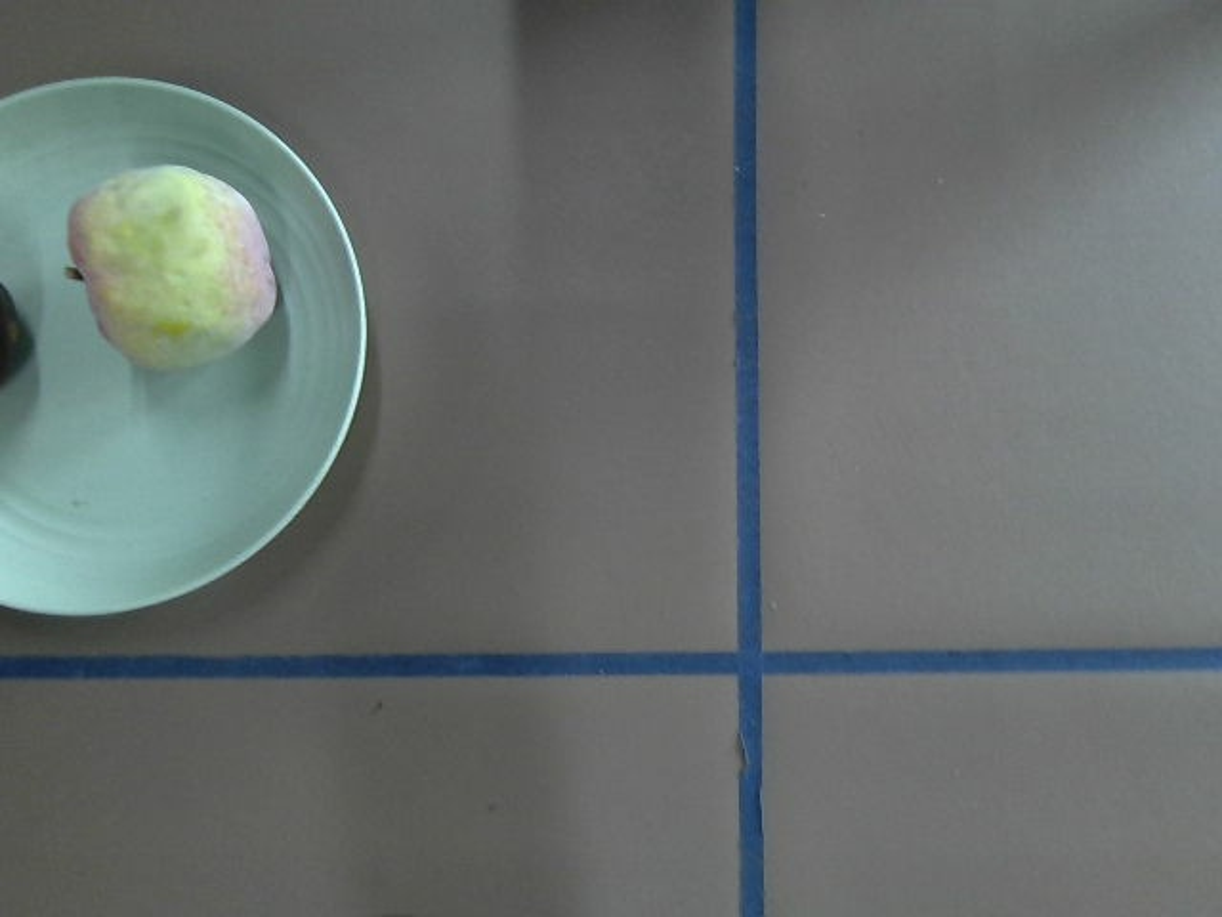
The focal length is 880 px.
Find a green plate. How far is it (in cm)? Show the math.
Location: (146, 478)
Opposite edges: (183, 88), (183, 593)
Size in the image = 593 - 88 = 505 px
Physical size ≈ 21.3 cm
Depth = focal length * physical size / size in the image = 880 * 21.3 / 505 = 37.1 cm
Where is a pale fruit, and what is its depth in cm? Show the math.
Location: (167, 243)
Opposite edges: (90, 305), (258, 221)
Size in the image = sqrt((258 - 90)^2 + (305 - 221)^2) = 188 px
Physical size ≈ 6.9 cm
Depth = focal length * physical size / size in the image = 880 * 6.9 / 188 = 32.3 cm
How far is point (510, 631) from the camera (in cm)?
38.2
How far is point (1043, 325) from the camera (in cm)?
39.4
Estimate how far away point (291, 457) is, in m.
0.374
